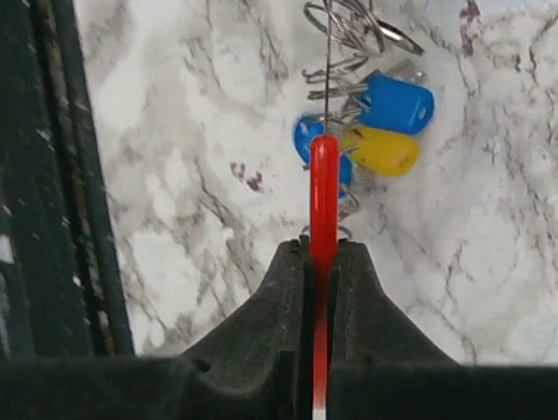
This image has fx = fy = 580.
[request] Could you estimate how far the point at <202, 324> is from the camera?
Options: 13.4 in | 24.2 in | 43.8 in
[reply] 13.4 in
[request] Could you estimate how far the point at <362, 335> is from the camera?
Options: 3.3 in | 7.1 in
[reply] 3.3 in
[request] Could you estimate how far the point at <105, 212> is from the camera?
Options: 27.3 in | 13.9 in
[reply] 13.9 in
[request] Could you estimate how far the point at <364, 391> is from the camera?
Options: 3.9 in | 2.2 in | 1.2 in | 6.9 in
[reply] 1.2 in
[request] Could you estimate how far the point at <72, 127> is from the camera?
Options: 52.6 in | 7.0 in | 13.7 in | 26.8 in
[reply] 13.7 in
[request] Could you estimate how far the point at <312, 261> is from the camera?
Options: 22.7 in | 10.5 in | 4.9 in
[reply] 4.9 in
